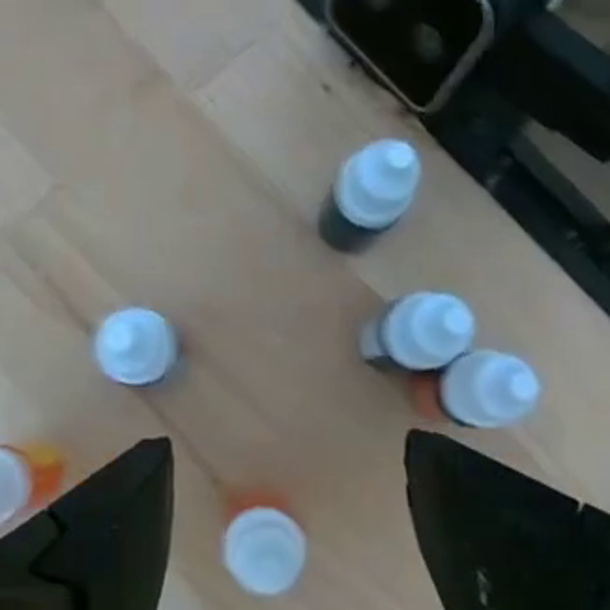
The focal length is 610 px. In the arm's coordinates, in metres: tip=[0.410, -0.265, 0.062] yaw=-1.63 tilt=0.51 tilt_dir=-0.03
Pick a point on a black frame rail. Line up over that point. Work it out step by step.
Black frame rail: pixel (599, 244)
Spot straight below the gripper: (270, 447)
Offset right in the image ≈ 0.095 m
Offset up in the image ≈ 0.057 m
Image right, in the arm's axes = (cos(yaw), sin(yaw)) = (cos(-1.63), sin(-1.63)) = (-0.059, -0.998)
Image up, in the arm's axes = (-sin(yaw), cos(yaw)) = (0.998, -0.059)
Move = offset right × image right + offset up × image up = 0.095 × (-0.059, -0.998) + 0.057 × (0.998, -0.059) = (0.051, -0.098) m
New position = tip + move = (0.410, -0.265) + (0.051, -0.098) = (0.461, -0.363) m
Length of the move = √(0.051² + (-0.098)²) = 0.110 m
Already lined up (within 0.02 m)? 0.110 ≥ 0.02, so no
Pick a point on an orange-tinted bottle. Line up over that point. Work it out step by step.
Orange-tinted bottle: pixel (266, 549)
Spot straight below the gripper: (270, 447)
Offset right in the image ≈ -0.003 m
Offset up in the image ≈ -0.021 m
Image right, in the arm's axes = (cos(yaw), sin(yaw)) = (cos(-1.63), sin(-1.63)) = (-0.059, -0.998)
Image up, in the arm's axes = (-sin(yaw), cos(yaw)) = (0.998, -0.059)
Move = offset right × image right + offset up × image up = -0.003 × (-0.059, -0.998) + (-0.021) × (0.998, -0.059) = (-0.021, 0.004) m
New position = tip + move = (0.410, -0.265) + (-0.021, 0.004) = (0.389, -0.261) m
Length of the move = √((-0.021)² + 0.004²) = 0.021 m
Already lined up (within 0.02 m)? 0.021 ≥ 0.02, so no
